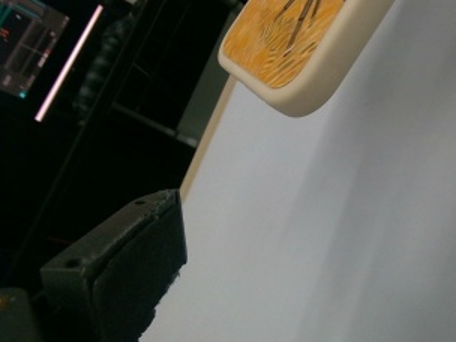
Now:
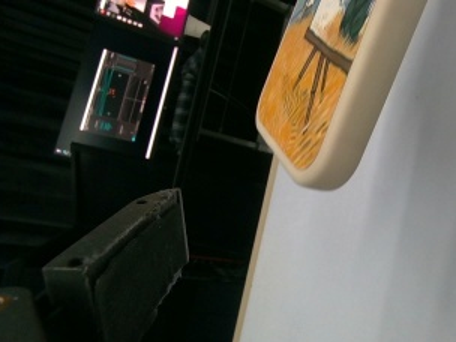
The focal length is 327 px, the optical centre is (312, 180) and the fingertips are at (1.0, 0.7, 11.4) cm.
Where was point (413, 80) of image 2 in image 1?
[362, 83]
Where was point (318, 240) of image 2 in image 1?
[241, 229]
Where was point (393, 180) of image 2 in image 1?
[328, 172]
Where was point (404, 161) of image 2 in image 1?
[341, 155]
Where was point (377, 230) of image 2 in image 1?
[306, 219]
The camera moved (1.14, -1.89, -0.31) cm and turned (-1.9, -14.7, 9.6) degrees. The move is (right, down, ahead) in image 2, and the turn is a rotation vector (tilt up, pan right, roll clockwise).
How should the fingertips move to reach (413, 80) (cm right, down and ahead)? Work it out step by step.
In image 1: (362, 83)
Lens distortion: small
Corrected for the turn = (362, 83) rotated by (1.9, 14.7, -9.6) degrees = (434, 49)
Disparity in y = 49 - 80 = -31 px
Pixels from centre = 49 - 180 = -131 px
Depth = (focal length * move down - pixels from centre * move ahead) / disparity = (327 * (-1.89) - (-131) * (-0.31)) / (-31) = (-618.03 - 40.61) / (-31) = -658.64 / (-31) = 21.2 cm
Right of the camera = (x - centre x) * depth / focal length = (413 - 312) * 21.2 / 327 = 6.5 cm
Down from the camera = (y - centre y) * depth / focal length = (80 - 180) * 21.2 / 327 = -6.5 cm
Offset = (right, down, depth) - fingertips = (6.5, -6.5, 21.2) - (1.0, 0.7, 11.4) = (5.5, -7.2, 9.8) cm
If I closed now, would that point be between the fingertips? no
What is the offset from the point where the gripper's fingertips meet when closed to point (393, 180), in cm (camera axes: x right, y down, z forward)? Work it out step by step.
In image 1: (328, 172)
Lens distortion: small
Corrected for the turn = (328, 172) rotated by (1.9, 14.7, -9.6) degrees = (412, 151)
Disparity in y = 151 - 180 = -29 px
Pixels from centre = 151 - 180 = -29 px
Depth = (focal length * move down - pixels from centre * move ahead) / disparity = (327 * (-1.89) - (-29) * (-0.31)) / (-29) = (-618.03 - 8.99) / (-29) = -627.02 / (-29) = 21.6 cm
Right of the camera = (x - centre x) * depth / focal length = (393 - 312) * 21.6 / 327 = 5.4 cm
Down from the camera = (y - centre y) * depth / focal length = (180 - 180) * 21.6 / 327 = 0.0 cm
Offset = (right, down, depth) - fingertips = (5.4, 0.0, 21.6) - (1.0, 0.7, 11.4) = (4.4, -0.7, 10.2) cm
If I closed now, would that point be between the fingertips? no
